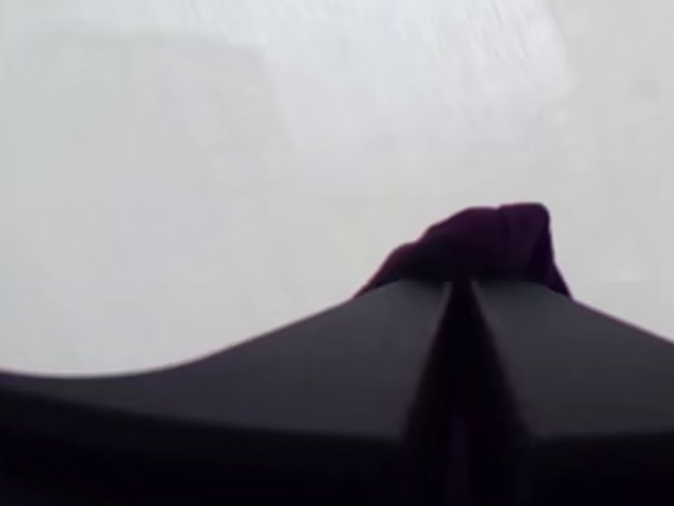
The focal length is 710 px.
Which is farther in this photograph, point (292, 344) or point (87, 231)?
point (87, 231)

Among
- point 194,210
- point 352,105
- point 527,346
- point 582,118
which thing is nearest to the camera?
point 527,346

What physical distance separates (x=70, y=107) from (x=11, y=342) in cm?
25.8

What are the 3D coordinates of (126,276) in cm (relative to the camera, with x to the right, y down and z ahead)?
(-17.4, 2.5, 56.8)

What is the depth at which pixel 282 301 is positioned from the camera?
1.677ft

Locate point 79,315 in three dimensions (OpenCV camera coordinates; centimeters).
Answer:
(-23.0, 6.4, 60.3)

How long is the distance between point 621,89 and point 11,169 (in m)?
0.519

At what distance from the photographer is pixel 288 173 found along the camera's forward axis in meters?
0.485

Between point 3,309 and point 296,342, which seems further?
point 3,309

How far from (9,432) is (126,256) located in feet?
1.770

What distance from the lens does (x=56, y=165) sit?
1.888 feet

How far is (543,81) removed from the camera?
1.324 ft

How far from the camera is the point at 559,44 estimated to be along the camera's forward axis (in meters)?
0.394

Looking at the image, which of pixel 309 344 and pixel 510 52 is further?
pixel 510 52

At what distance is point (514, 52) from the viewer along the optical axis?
1.331ft

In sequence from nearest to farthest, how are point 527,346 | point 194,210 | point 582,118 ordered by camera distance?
point 527,346 → point 582,118 → point 194,210

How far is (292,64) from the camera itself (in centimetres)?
46.5

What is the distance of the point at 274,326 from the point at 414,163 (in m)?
0.162

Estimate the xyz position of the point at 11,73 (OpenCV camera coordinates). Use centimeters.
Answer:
(-30.1, -14.4, 57.9)

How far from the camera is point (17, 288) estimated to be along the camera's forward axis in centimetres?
63.4

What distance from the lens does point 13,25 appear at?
1.864 feet

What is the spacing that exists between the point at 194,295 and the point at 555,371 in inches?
19.86

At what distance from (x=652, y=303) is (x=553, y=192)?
9.5 centimetres
